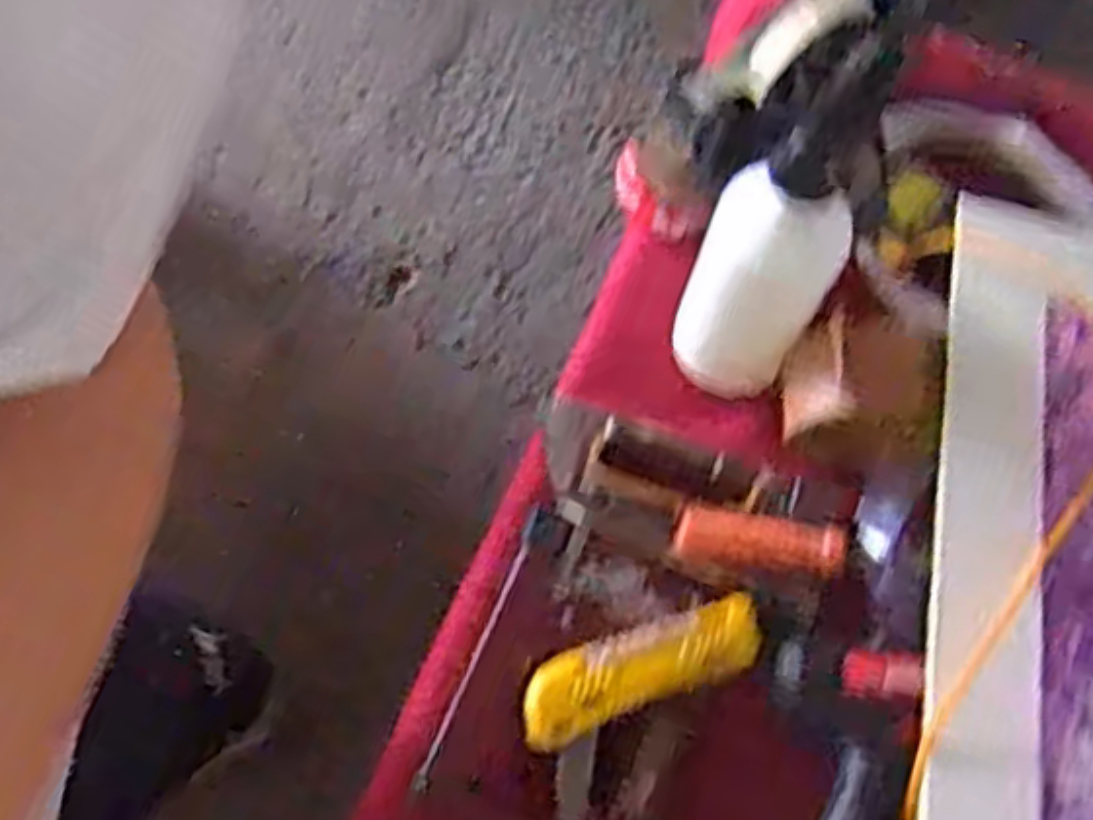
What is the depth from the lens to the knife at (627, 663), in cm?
58.6
